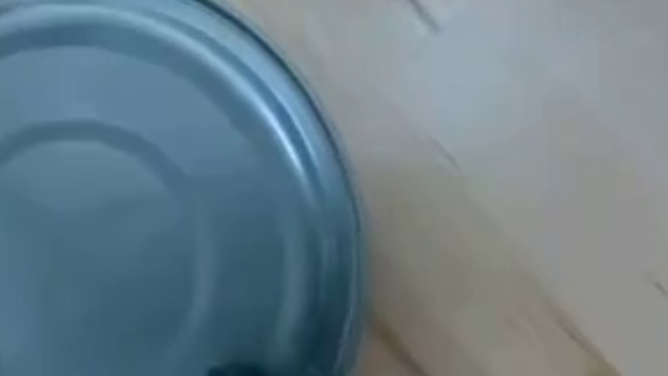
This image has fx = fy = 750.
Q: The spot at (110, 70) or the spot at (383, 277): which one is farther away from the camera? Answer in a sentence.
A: Seen from the camera, of the spot at (110, 70) and the spot at (383, 277) the further one is the spot at (383, 277).
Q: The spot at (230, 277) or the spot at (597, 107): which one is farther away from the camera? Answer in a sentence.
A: Seen from the camera, of the spot at (230, 277) and the spot at (597, 107) the further one is the spot at (597, 107).
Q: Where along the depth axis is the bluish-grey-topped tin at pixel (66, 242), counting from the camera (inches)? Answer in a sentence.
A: Measured from the camera, the bluish-grey-topped tin at pixel (66, 242) is 4.5 inches away.
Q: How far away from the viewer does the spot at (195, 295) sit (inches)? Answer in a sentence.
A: Looking through the camera, the spot at (195, 295) is about 4.4 inches away.
